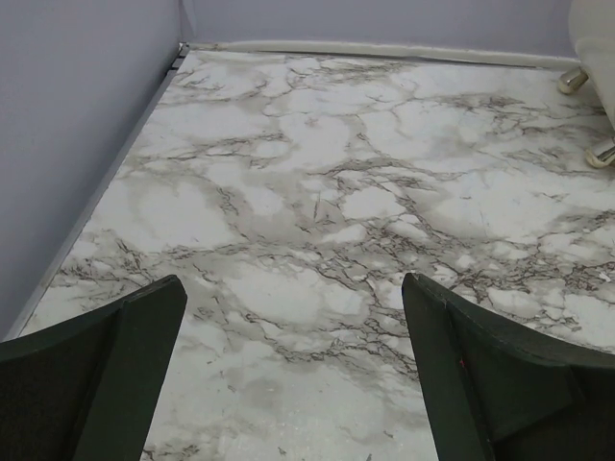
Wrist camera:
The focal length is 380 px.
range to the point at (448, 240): 33 cm
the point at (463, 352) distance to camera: 9 cm
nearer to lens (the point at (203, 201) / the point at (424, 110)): the point at (203, 201)
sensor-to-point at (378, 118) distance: 43 cm
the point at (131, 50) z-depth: 44 cm
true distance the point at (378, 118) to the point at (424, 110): 6 cm
